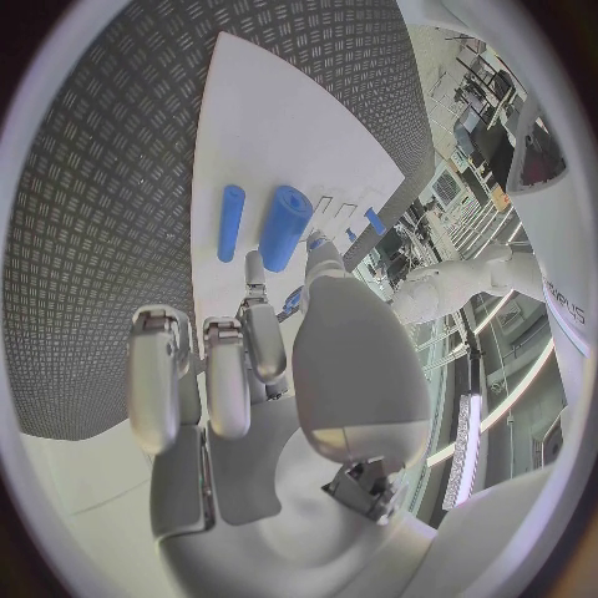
What's the camera's distance to the spot at pixel (244, 135)?
Approximately 79 mm
What's the camera's distance to the spot at pixel (188, 237)?
Approximately 109 mm
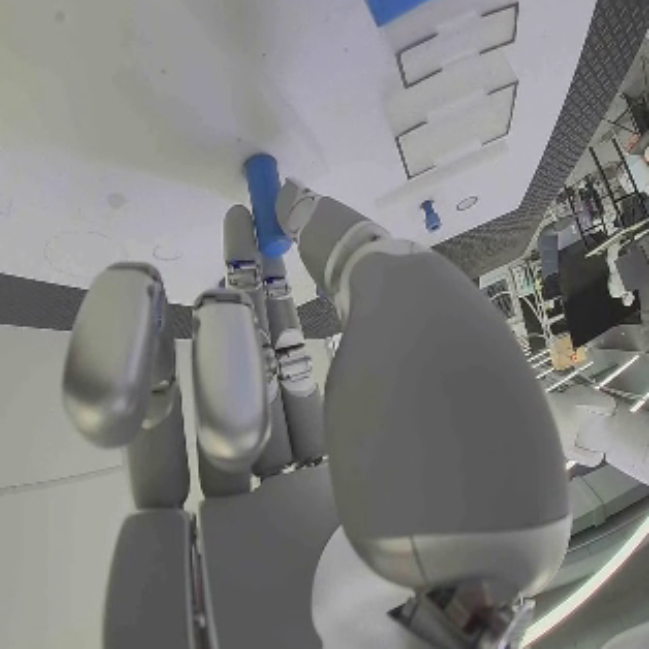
What's the camera's distance to the spot at pixel (435, 65)?
Approximately 92 mm
What's the camera's distance to the spot at pixel (197, 187)?
Approximately 144 mm
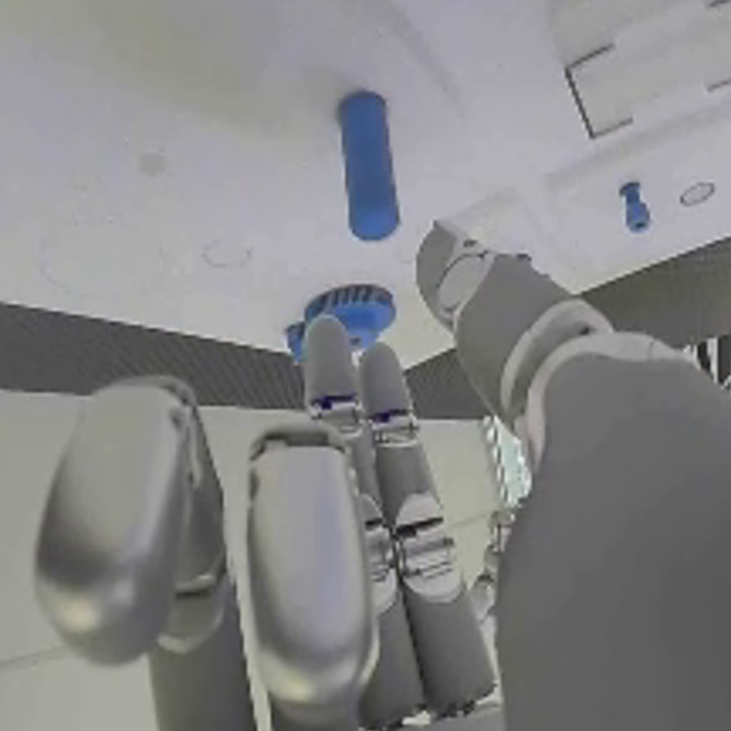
What's the camera's distance to the spot at pixel (583, 147)?
Approximately 188 mm
What's the camera's distance to the spot at pixel (492, 147)?
Approximately 190 mm
